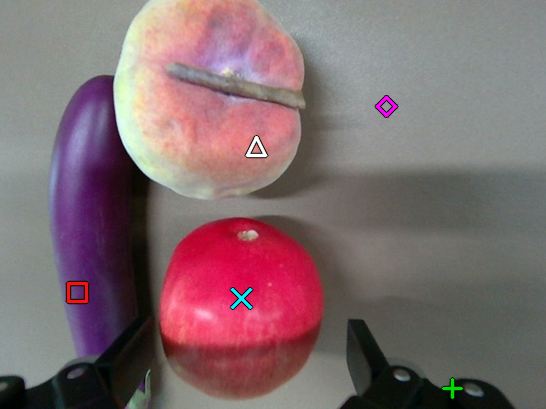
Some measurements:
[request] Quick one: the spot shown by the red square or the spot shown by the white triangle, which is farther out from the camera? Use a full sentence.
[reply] For the spot shown by the white triangle versus the spot shown by the red square, the deeper object is the spot shown by the red square.
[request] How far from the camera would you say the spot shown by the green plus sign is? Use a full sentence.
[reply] In this image, the depth of the spot shown by the green plus sign is roughly 9.6cm.
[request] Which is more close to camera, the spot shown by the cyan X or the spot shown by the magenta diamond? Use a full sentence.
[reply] In this photo, of the spot shown by the cyan X and the spot shown by the magenta diamond, the one closer to the camera is the spot shown by the cyan X.
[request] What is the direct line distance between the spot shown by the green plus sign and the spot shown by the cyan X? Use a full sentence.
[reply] Measured in 3D, the distance from the spot shown by the green plus sign to the spot shown by the cyan X is 7.2cm.
